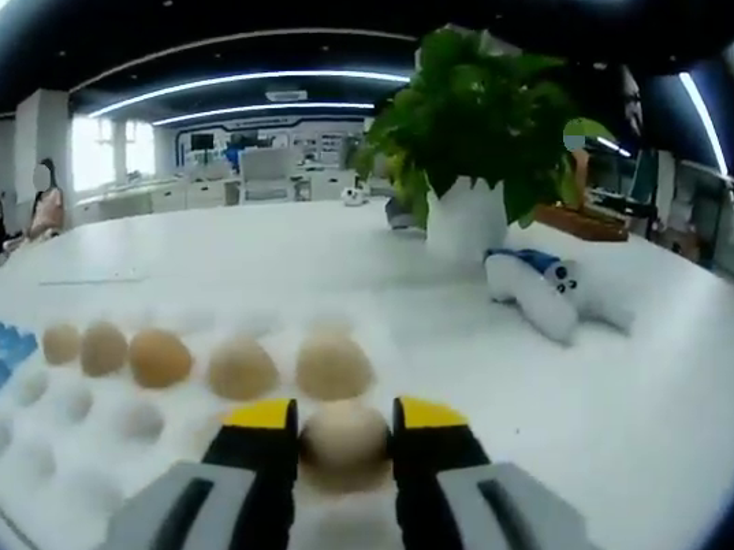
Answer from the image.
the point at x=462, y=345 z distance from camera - 22.0 centimeters
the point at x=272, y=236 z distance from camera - 50.4 centimeters
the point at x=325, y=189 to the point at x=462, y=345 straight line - 229.2 centimeters
